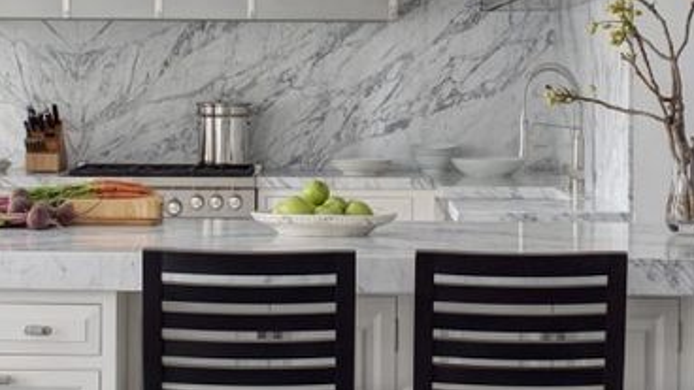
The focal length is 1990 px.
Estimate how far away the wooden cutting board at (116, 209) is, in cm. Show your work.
Edge pixels: (72, 215), (163, 209)
Physical span ≈ 25.0 cm
Apparent span = √((163 − 72)² + (215 − 209)²) = 91 px
Depth = focal length × physical span ÷ apparent span = 1990 × 25.0 ÷ 91 = 546.7 cm
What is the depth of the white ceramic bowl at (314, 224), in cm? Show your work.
Edge pixels: (254, 220), (391, 222)
Physical span ≈ 34.1 cm
Apparent span = √((391 − 254)² + (222 − 220)²) = 137 px
Depth = focal length × physical span ÷ apparent span = 1990 × 34.1 ÷ 137 = 495.3 cm
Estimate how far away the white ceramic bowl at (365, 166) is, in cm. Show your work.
Edge pixels: (329, 167), (393, 167)
Physical span ≈ 27.2 cm
Apparent span = 393 − 329 = 64 px
Depth = focal length × physical span ÷ apparent span = 1990 × 27.2 ÷ 64 = 845.8 cm
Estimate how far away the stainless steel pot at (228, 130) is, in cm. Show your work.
Edge pixels: (225, 101), (225, 166)
Physical span ≈ 28.3 cm
Apparent span = 166 − 101 = 65 px
Depth = focal length × physical span ÷ apparent span = 1990 × 28.3 ÷ 65 = 866.4 cm
